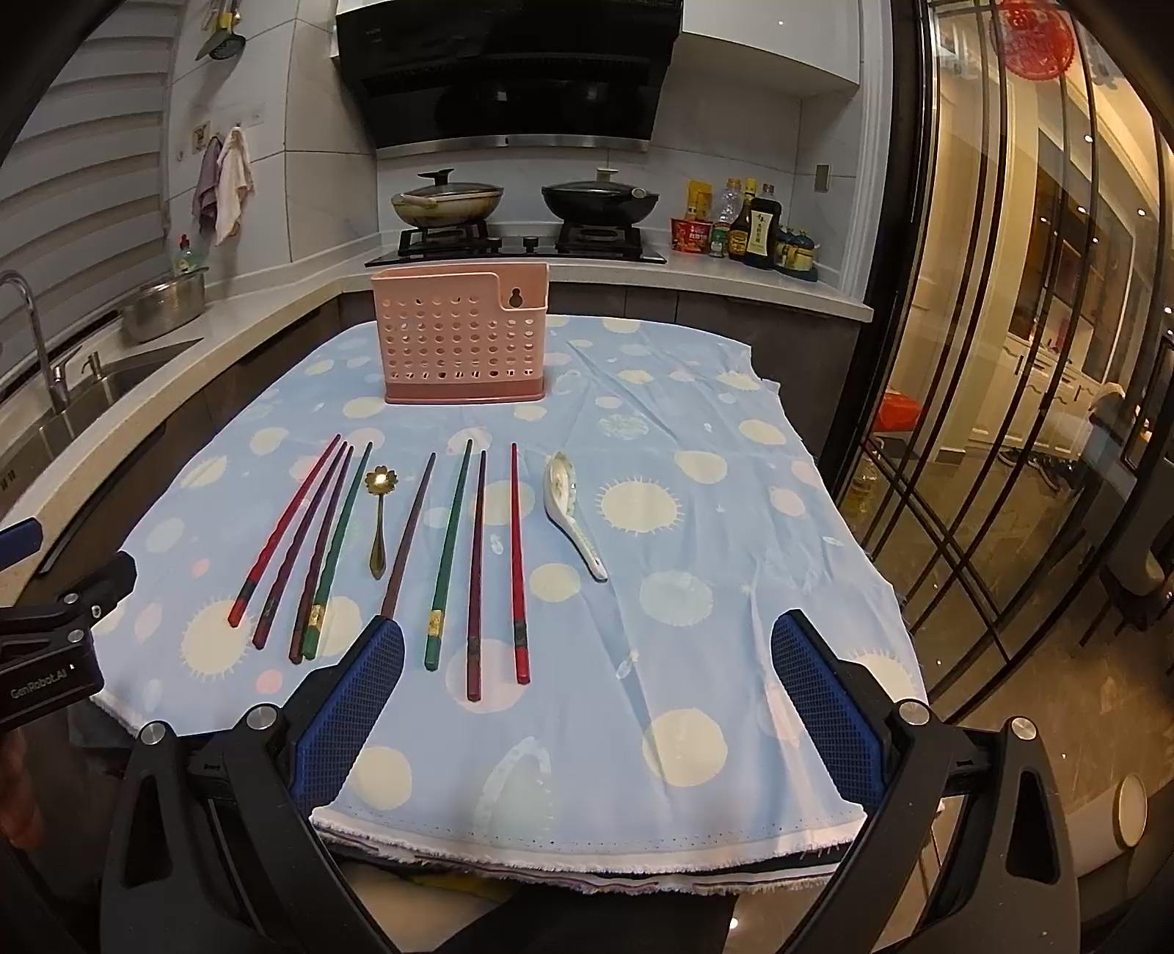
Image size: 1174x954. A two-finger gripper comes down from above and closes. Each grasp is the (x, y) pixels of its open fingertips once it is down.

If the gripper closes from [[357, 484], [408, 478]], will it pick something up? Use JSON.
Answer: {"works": false, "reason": "slips"}

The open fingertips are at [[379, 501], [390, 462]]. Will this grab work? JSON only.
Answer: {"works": true}

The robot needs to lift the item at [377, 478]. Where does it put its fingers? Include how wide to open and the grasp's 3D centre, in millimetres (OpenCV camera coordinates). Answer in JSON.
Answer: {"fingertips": [[371, 465], [390, 500]], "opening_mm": 61, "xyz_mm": [-178, -10, 359]}

